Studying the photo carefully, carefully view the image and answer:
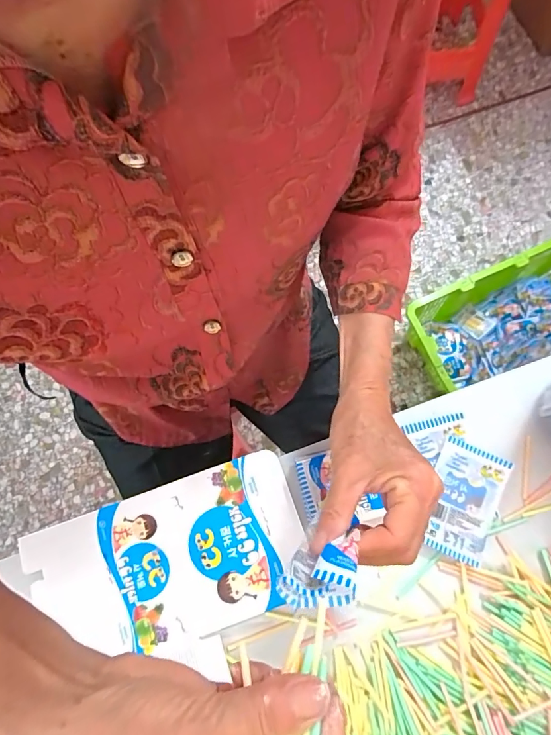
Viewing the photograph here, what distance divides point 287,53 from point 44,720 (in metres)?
0.329

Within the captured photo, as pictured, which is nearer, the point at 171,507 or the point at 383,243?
the point at 383,243

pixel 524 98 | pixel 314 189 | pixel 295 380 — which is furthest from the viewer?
pixel 524 98

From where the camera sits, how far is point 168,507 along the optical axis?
0.399 metres

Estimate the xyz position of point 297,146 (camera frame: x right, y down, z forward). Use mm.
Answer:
(13, -131, 242)

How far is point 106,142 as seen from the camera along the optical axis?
7.13 inches

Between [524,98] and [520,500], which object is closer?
[520,500]

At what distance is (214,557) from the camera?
38.8cm

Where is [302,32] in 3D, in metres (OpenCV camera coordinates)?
(0.013, -0.162, 0.198)

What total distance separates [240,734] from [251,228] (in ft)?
0.870

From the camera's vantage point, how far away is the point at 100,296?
264mm

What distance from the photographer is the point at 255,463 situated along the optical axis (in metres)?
0.407

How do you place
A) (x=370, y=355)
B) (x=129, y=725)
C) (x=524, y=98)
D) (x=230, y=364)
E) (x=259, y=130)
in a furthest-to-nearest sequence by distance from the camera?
(x=524, y=98) > (x=230, y=364) > (x=370, y=355) > (x=259, y=130) > (x=129, y=725)

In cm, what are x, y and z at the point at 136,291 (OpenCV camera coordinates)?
(-9.5, -5.2, 27.8)

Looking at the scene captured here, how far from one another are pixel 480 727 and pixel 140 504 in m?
0.351

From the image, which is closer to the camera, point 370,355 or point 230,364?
point 370,355

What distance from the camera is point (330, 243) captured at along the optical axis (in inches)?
14.41

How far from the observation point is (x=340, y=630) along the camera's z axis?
0.372 m

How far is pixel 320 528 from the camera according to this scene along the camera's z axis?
0.264m

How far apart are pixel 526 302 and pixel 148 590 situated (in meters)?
1.034

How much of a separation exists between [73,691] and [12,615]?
0.232 feet

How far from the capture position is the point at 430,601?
381mm

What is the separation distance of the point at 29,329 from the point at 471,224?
48.13 inches
